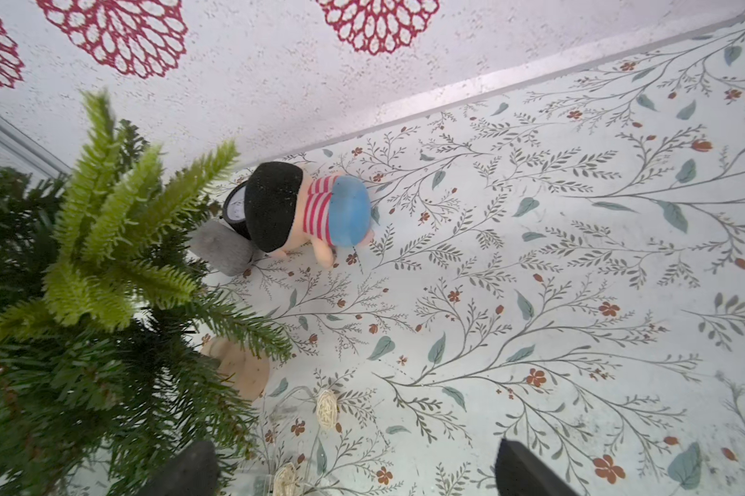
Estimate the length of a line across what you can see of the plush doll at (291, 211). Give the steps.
Real size ≈ 16.7 cm
Edges: (243, 202), (370, 228)
Size in the image = √((370 - 243)² + (228 - 202)²) = 130 px
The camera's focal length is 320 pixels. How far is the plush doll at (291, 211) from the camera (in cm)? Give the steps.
Distance from the camera = focal length × real size / size in the image = 320 × 16.7 / 130 = 41.1 cm
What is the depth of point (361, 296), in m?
0.399
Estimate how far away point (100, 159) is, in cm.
15.7
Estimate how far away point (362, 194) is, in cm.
40.3
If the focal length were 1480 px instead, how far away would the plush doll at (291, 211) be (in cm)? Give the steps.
Distance from the camera = focal length × real size / size in the image = 1480 × 16.7 / 130 = 190.1 cm
